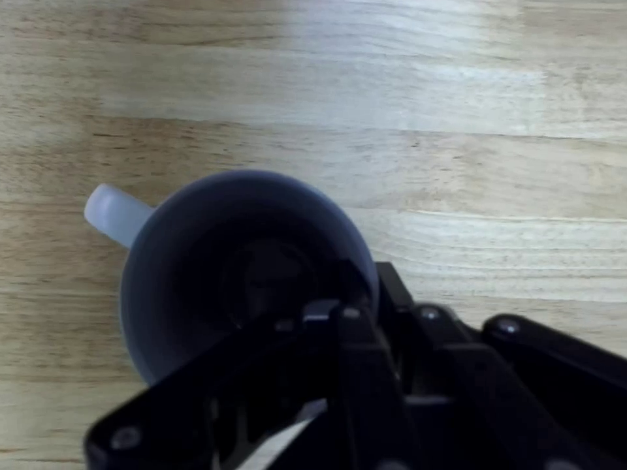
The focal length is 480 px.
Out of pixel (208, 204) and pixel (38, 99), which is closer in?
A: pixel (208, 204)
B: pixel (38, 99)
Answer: A
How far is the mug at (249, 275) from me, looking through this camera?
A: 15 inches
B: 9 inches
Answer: B
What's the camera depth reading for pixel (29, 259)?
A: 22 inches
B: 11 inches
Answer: B
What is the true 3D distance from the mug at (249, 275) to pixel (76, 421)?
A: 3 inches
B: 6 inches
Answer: B
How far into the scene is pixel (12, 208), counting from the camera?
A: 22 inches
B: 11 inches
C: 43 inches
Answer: B
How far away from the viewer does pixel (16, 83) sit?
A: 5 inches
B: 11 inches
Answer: B
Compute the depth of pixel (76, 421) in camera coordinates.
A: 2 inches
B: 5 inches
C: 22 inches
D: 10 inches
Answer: D
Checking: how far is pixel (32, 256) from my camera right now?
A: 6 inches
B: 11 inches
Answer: B
